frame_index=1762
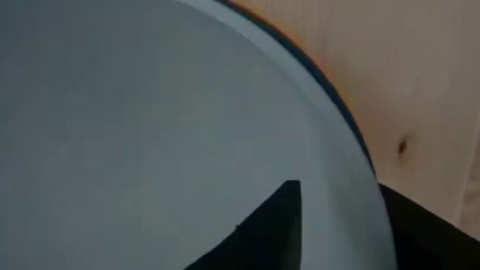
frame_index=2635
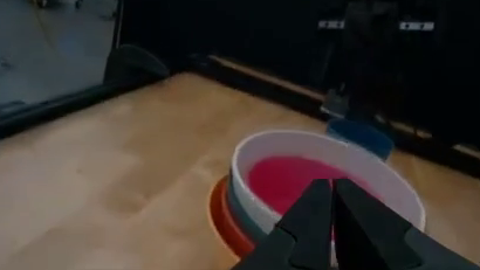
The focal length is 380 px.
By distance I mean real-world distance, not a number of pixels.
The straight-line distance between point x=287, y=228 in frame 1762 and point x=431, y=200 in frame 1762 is 14 centimetres.
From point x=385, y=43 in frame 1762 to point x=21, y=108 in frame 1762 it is 15 centimetres.
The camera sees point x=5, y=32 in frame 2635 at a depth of 250 centimetres.
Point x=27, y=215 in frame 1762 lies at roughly 15 centimetres from the camera.
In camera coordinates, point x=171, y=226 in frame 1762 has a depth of 16 centimetres.
